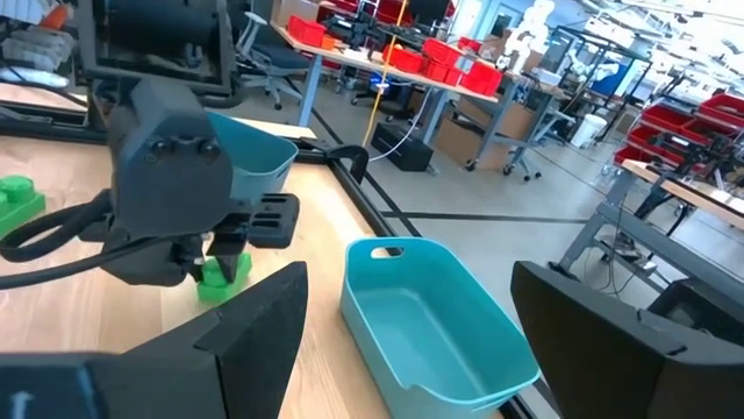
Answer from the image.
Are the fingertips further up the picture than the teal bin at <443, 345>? Yes.
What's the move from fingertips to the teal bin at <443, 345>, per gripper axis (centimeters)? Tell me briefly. It's 6.7 cm to the right, 23.5 cm down and 24.8 cm forward.
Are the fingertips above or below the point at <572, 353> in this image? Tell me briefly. The fingertips appear above the point at <572, 353> in the image.
